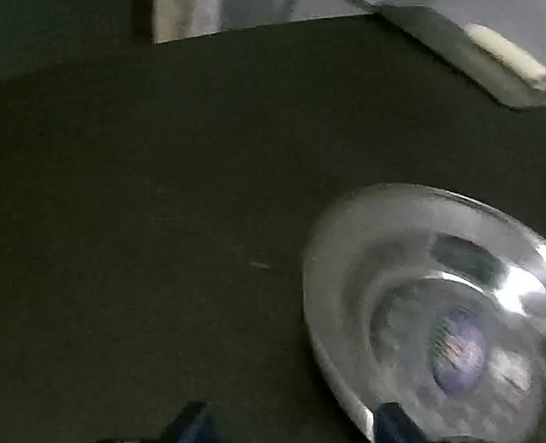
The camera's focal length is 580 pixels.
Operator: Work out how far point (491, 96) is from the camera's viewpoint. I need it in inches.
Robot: 17.1 inches.
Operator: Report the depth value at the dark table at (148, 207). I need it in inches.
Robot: 11.4 inches.
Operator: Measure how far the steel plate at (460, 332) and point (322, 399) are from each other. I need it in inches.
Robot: 2.6 inches.
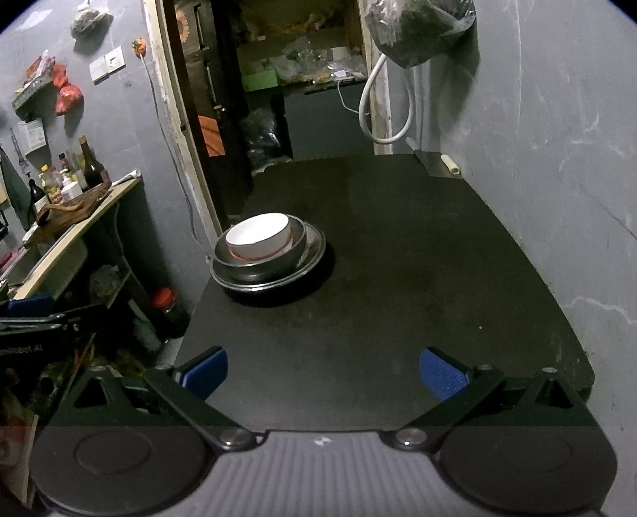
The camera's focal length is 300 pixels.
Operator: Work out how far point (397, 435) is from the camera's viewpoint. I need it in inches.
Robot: 2.0 inches.
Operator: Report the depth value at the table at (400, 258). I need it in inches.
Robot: 16.3 inches.
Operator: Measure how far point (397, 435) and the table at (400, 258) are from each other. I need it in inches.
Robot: 14.8 inches.
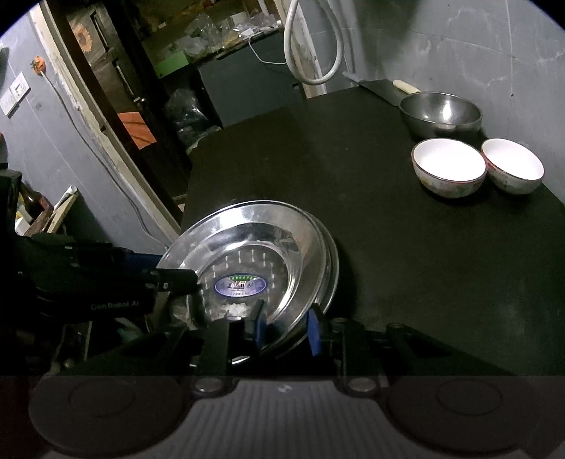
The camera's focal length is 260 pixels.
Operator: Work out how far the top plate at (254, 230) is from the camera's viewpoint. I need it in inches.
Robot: 8.9 inches.
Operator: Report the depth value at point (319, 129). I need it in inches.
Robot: 16.5 inches.
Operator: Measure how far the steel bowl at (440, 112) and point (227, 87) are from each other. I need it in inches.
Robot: 38.7 inches.
